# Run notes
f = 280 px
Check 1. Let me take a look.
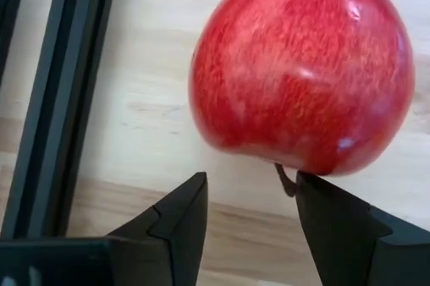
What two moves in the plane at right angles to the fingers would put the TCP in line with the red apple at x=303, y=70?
right by 0.012 meters, then up by 0.047 meters

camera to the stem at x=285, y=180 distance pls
approx. 0.147 meters

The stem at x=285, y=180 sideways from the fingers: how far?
right by 0.022 meters

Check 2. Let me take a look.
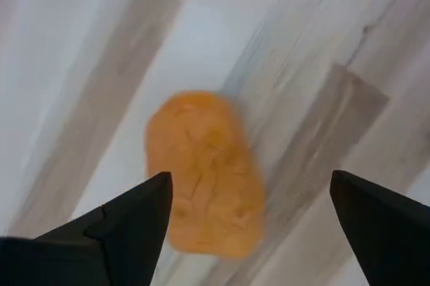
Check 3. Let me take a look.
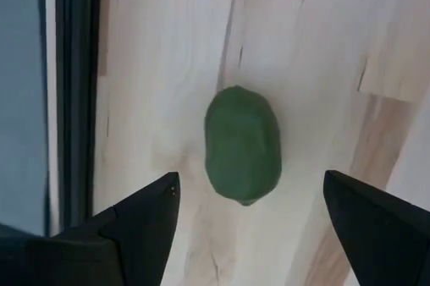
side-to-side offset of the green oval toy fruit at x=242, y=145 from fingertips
left by 0.001 meters

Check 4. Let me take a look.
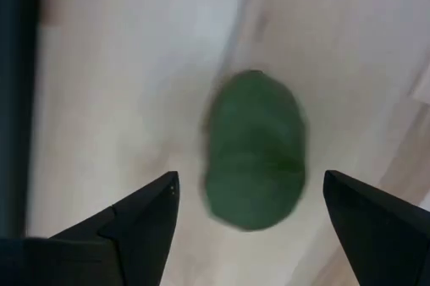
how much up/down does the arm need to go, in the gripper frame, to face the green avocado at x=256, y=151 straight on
up by 0.013 meters

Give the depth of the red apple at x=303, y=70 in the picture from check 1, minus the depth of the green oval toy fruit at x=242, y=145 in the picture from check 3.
-0.080 meters

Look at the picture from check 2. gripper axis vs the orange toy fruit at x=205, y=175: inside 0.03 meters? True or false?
true

